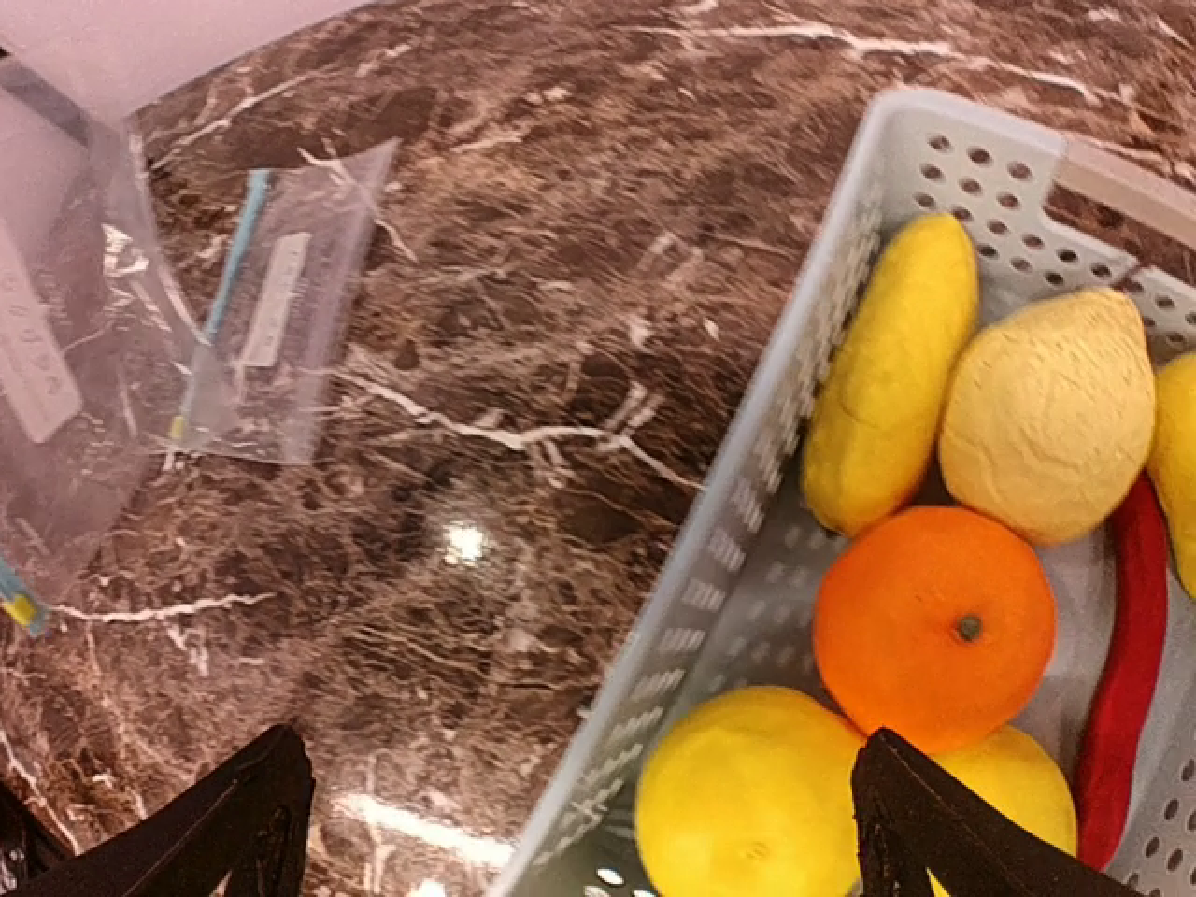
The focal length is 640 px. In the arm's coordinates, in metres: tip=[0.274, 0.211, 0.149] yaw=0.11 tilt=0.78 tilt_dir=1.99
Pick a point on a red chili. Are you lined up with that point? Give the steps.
Red chili: at (1114, 711)
Spot straight below the gripper: (694, 695)
Gap right in the picture ≈ 0.156 m
Gap up in the picture ≈ -0.020 m
Picture right, in the arm's axes = (cos(yaw), sin(yaw)) = (cos(0.11), sin(0.11)) = (0.994, 0.110)
Picture up, in the arm's axes = (-sin(yaw), cos(yaw)) = (-0.110, 0.994)
Move = gap right * picture right + gap up * picture up = 0.156 * (0.994, 0.110) + (-0.020) * (-0.110, 0.994) = (0.157, -0.003) m
Goal = tip + move = (0.274, 0.211) + (0.157, -0.003) = (0.431, 0.208) m
Length of the move = sqrt(0.157^2 + (-0.003)^2) = 0.157 m
Lined up (within 0.02 m)? 0.157 >= 0.02, so no
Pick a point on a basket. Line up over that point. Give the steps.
Basket: at (944, 159)
Spot straight below the gripper: (694, 695)
Gap right in the picture ≈ 0.107 m
Gap up in the picture ≈ 0.168 m
Picture right, in the arm's axes = (cos(yaw), sin(yaw)) = (cos(0.11), sin(0.11)) = (0.994, 0.110)
Picture up, in the arm's axes = (-sin(yaw), cos(yaw)) = (-0.110, 0.994)
Move = gap right * picture right + gap up * picture up = 0.107 * (0.994, 0.110) + 0.168 * (-0.110, 0.994) = (0.088, 0.179) m
Goal = tip + move = (0.274, 0.211) + (0.088, 0.179) = (0.362, 0.390) m
Length of the move = sqrt(0.088^2 + 0.179^2) = 0.199 m
Lined up before moving (within 0.02 m)? 0.199 >= 0.02, so no
